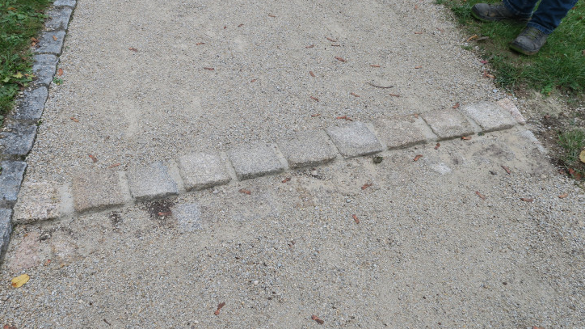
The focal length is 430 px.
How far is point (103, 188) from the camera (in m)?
2.793
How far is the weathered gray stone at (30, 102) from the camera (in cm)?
327.3
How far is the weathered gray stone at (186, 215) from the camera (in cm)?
274.0
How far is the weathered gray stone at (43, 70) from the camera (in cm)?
355.9
